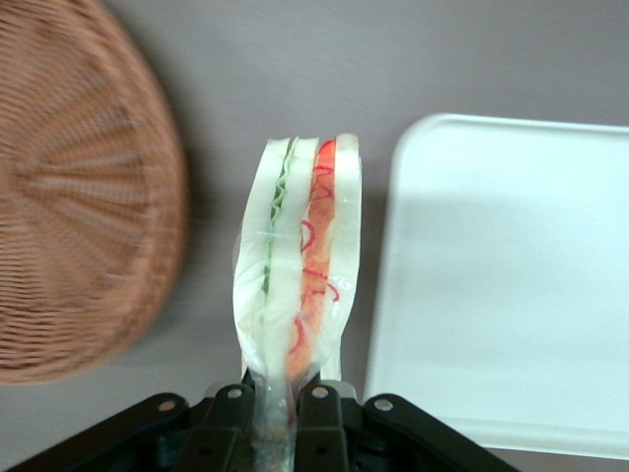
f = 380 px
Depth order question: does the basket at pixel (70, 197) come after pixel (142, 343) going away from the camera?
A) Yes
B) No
B) No
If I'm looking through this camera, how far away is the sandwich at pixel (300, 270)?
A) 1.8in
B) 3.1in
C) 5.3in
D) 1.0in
C) 5.3in
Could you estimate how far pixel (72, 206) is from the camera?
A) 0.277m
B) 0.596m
A) 0.277m
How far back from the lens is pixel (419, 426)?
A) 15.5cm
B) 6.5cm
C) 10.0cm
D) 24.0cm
C) 10.0cm
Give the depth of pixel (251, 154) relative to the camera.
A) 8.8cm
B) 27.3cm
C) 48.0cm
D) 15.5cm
B) 27.3cm
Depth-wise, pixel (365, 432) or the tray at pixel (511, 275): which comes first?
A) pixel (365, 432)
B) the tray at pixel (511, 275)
A) pixel (365, 432)
